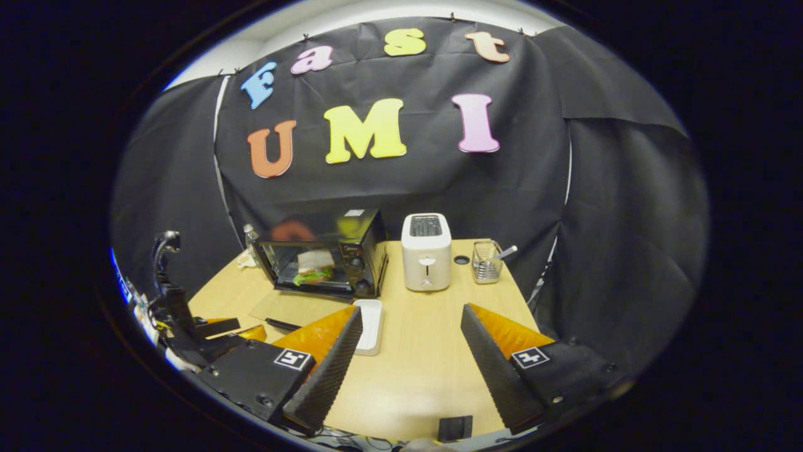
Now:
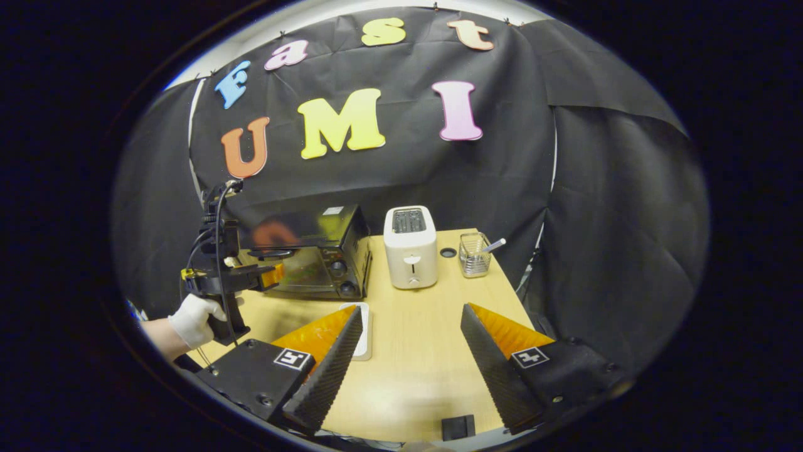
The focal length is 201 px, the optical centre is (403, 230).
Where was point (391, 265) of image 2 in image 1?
[406, 267]
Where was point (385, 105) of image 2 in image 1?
[407, 115]
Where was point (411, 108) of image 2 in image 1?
[431, 119]
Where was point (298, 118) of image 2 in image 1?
[324, 124]
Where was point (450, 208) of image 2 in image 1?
[466, 218]
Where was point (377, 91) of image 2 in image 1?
[400, 102]
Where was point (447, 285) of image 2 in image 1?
[459, 290]
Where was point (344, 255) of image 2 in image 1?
[363, 252]
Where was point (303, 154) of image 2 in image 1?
[328, 159]
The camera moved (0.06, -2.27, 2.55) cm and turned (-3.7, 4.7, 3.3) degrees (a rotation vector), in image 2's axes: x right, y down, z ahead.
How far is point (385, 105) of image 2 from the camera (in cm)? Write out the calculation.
Match in image 1: (407, 115)
Lens distortion: too large to triangulate
Estimated depth ≈ 63.1 cm
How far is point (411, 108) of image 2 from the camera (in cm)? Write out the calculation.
Match in image 1: (431, 119)
Lens distortion: too large to triangulate
Estimated depth ≈ 63.2 cm
